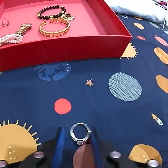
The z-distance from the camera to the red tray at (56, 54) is 0.165 m.
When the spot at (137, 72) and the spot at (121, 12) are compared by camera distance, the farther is the spot at (121, 12).
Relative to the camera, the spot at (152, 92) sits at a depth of 0.166 m.
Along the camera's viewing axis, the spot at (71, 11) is 0.267 m out.
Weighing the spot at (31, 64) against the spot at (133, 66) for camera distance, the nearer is the spot at (31, 64).
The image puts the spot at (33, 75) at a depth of 0.161 m.
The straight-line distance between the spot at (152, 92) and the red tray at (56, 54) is 0.146 m.
